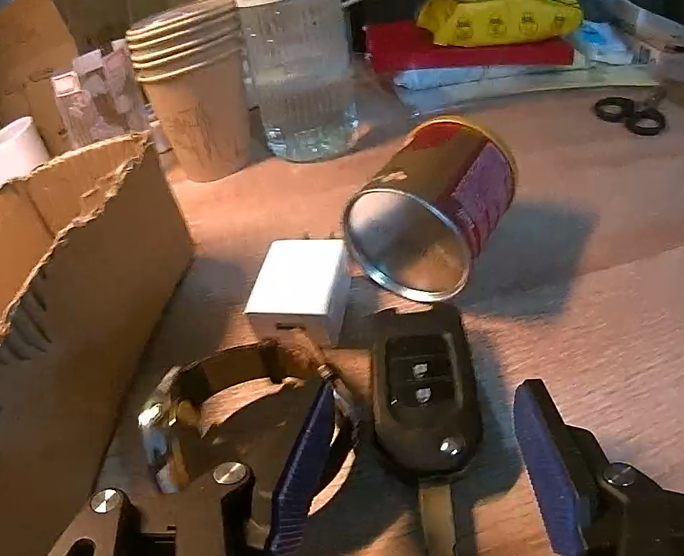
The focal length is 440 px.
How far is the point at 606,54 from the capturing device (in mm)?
321

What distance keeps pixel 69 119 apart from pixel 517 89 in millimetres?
340

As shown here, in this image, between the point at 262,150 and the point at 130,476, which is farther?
the point at 262,150

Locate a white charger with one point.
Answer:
(302, 293)

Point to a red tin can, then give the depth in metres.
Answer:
(438, 207), 0.143 metres

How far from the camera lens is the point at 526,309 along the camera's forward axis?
16.8 centimetres

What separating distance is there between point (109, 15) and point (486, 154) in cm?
36.3

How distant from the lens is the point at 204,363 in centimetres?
15.1

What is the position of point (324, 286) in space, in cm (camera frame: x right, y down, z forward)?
(-0.7, 0.3, 16.7)

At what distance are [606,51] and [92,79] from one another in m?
0.429

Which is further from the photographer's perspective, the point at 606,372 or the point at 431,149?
the point at 431,149

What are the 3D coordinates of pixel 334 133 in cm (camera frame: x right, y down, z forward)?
(-0.7, -9.3, 27.4)

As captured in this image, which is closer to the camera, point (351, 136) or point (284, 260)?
point (284, 260)

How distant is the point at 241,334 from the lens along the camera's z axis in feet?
0.608

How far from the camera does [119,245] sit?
0.157 meters

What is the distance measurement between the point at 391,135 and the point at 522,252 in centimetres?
14.0

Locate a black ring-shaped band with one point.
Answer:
(216, 400)

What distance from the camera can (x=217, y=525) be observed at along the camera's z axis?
0.066 metres

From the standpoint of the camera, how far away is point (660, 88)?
11.98 inches

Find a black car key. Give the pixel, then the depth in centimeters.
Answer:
(427,407), 12.6 centimeters

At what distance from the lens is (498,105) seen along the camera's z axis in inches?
12.00
